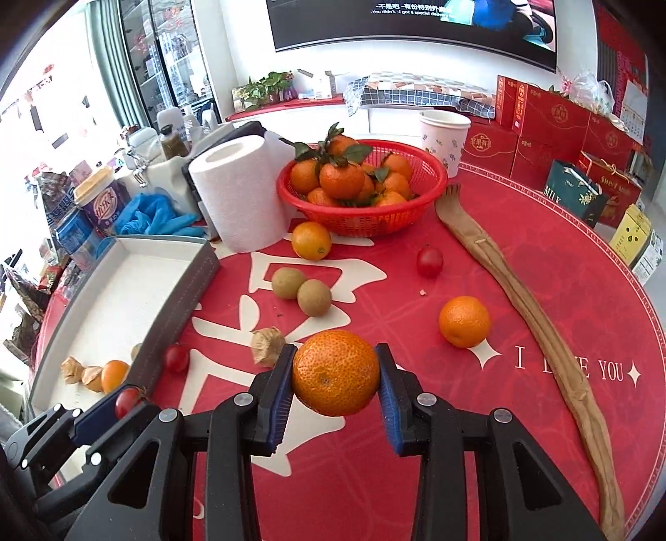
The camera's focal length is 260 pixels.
Operator: Tell me how far into the scene the orange at <335, 373> sits, measured from the camera. Tell me briefly.
Robot: About 9.1 cm from the camera.
Operator: Work out how far point <503, 335> is from the camera's viewpoint. Tell me briefly.
Robot: 16.1 cm.
Operator: What is the range offset of point <317, 449> behind point <221, 420>? Tell me briefly.
Robot: Roughly 6.7 cm.
Operator: What's the range from the camera to point <180, 249>? Answer in a sentence.
Robot: The camera is 24.3 cm from point <180, 249>.
Operator: From this vantage point, how far off is point <290, 457>? Tell me briefly.
Robot: Roughly 13.0 cm.
Operator: depth from camera for point <485, 383>
Tell me briefly.
Robot: Depth: 14.2 cm.
Operator: camera to point <373, 141> distance pls
Answer in a sentence.
Robot: Its depth is about 28.5 cm.
